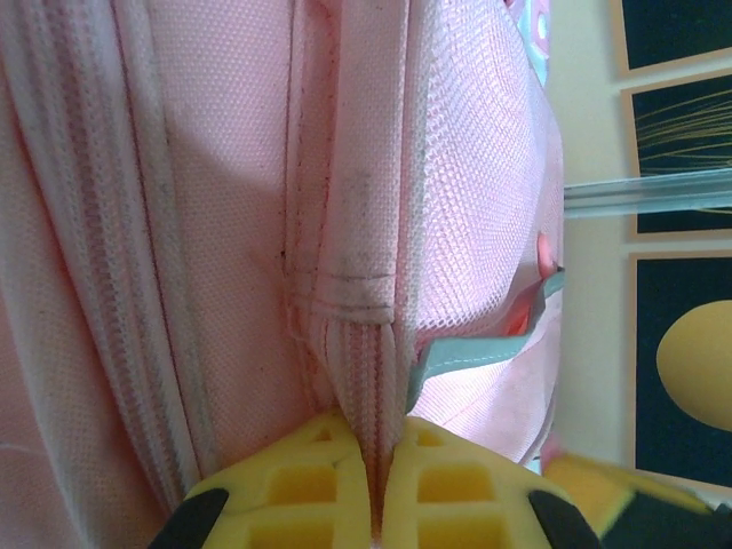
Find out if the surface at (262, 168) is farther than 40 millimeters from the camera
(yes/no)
yes
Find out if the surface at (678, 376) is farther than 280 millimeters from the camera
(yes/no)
yes
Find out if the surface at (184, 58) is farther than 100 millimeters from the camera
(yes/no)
no
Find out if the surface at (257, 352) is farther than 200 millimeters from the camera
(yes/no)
no
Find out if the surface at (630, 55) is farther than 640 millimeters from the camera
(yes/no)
no
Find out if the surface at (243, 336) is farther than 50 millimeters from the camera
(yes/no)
yes
